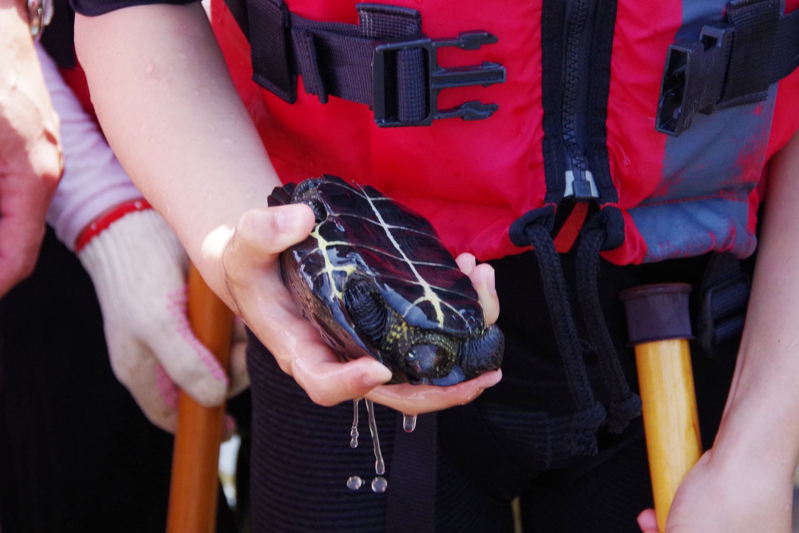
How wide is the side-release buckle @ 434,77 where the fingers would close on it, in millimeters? About 45 millimeters
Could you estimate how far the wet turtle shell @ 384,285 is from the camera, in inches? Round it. About 17 inches
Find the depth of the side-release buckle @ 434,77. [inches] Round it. About 19 inches
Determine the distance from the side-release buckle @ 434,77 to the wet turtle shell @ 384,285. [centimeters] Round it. About 13 centimeters
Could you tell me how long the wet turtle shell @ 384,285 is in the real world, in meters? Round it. About 0.13 meters
